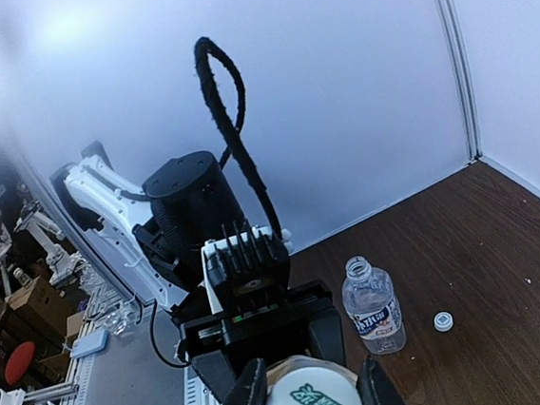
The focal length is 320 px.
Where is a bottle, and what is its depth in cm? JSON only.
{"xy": [371, 301], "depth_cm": 38.5}
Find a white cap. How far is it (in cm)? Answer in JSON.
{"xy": [312, 396], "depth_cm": 7.5}
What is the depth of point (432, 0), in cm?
59.3
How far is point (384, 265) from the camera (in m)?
0.61
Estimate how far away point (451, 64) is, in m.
0.68
